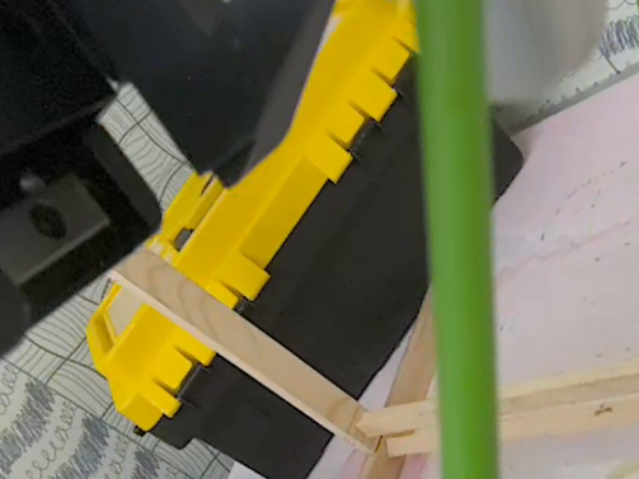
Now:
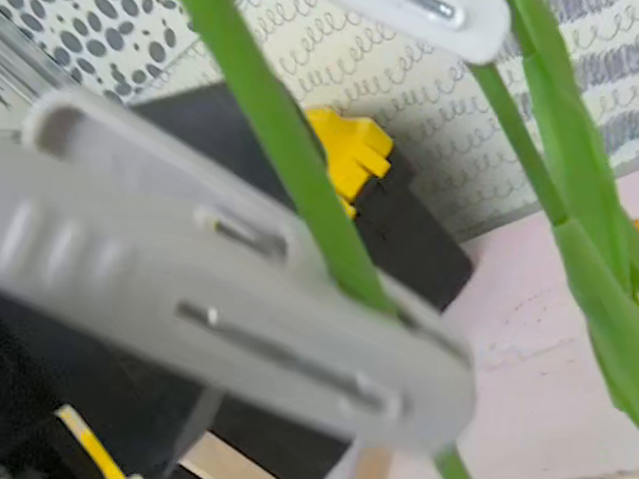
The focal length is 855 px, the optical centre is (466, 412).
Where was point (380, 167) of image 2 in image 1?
[421, 47]
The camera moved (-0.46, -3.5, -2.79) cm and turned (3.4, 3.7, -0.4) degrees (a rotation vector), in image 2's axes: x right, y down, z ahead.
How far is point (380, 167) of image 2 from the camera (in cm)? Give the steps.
Match in image 1: (421, 47)
Lens distortion: small, but non-square pixels can throw off triangulation
Depth by eye ≈ 65.7 cm
